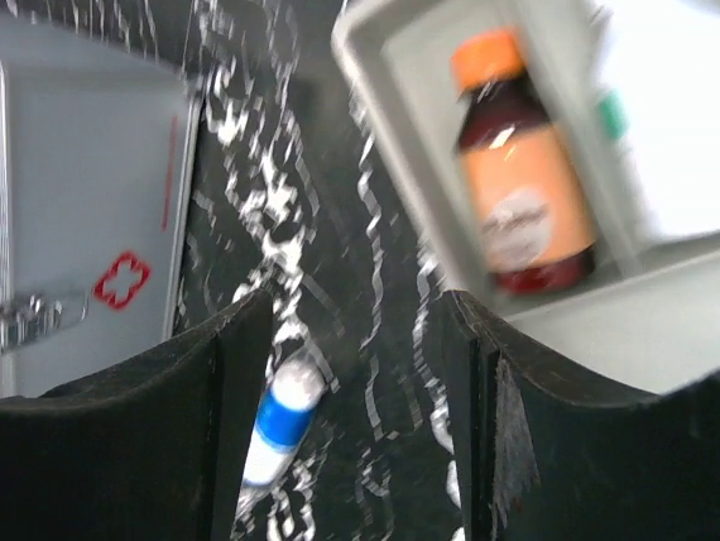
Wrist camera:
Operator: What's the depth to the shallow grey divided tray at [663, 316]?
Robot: 0.213 m
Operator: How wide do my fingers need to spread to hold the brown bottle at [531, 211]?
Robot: 0.037 m
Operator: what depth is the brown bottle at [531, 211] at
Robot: 0.184 m
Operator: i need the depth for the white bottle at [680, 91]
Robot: 0.157 m
